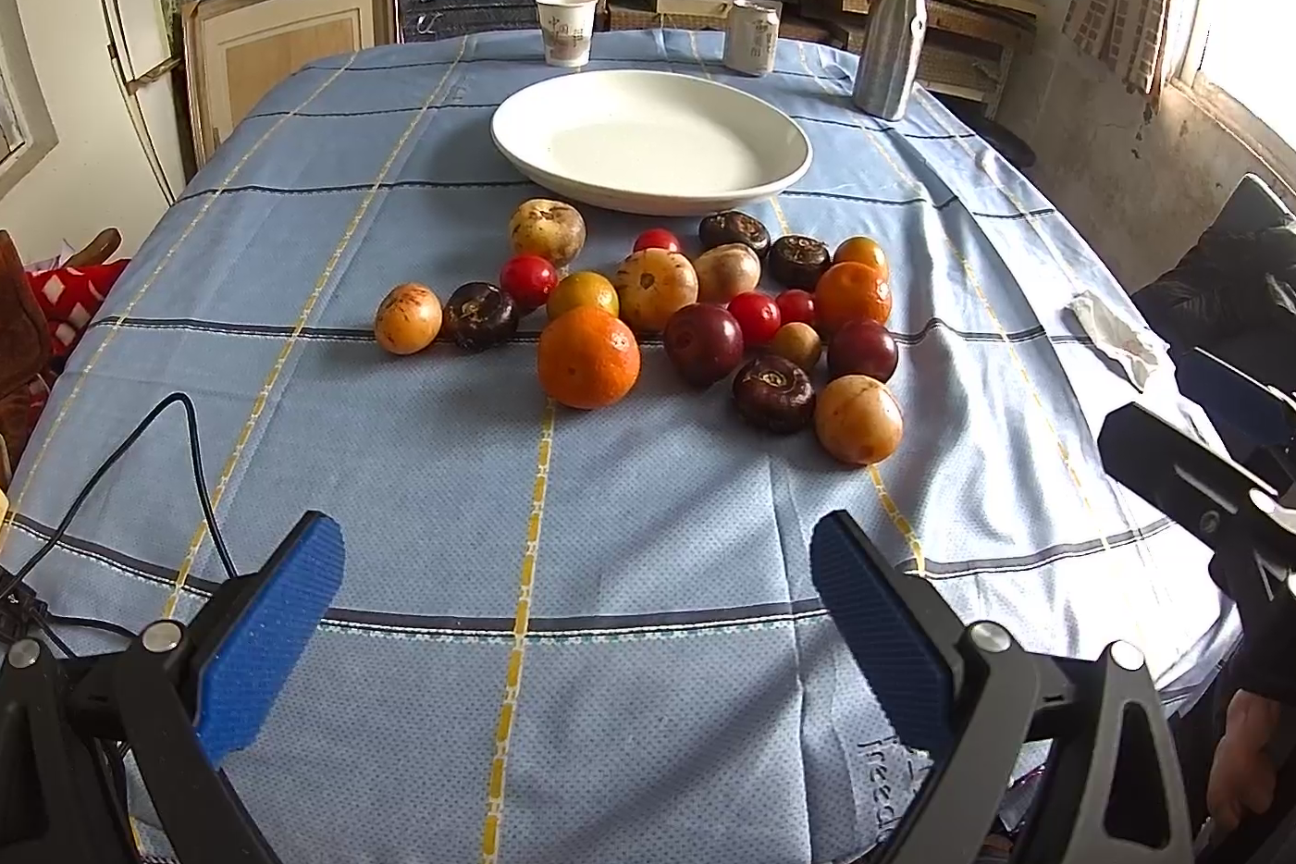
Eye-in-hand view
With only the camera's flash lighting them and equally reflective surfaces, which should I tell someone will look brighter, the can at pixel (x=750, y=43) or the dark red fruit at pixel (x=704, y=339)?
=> The dark red fruit.
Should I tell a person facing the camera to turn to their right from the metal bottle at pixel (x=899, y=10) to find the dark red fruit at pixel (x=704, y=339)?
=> Yes.
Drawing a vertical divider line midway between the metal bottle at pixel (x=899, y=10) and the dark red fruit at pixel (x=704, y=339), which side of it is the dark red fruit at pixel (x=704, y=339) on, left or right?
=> Left.
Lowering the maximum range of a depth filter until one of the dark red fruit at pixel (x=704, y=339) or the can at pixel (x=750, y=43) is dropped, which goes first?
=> The can.
